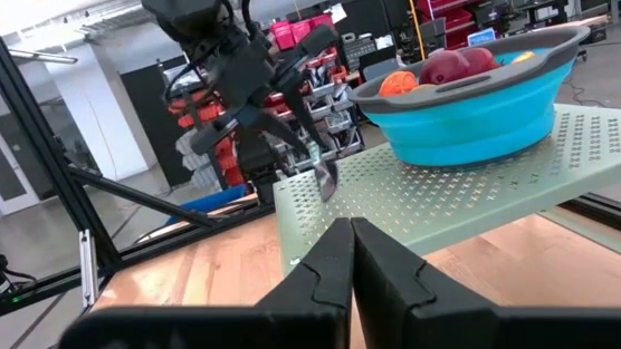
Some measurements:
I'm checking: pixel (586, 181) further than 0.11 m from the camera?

yep

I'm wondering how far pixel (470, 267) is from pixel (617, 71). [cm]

Around 447.9 cm.

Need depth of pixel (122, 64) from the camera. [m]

About 4.717 m from the camera.

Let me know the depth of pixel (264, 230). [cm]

It's roughly 71.1 cm from the lens.

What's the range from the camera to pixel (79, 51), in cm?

462.5 cm from the camera.

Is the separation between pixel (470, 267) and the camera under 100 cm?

yep

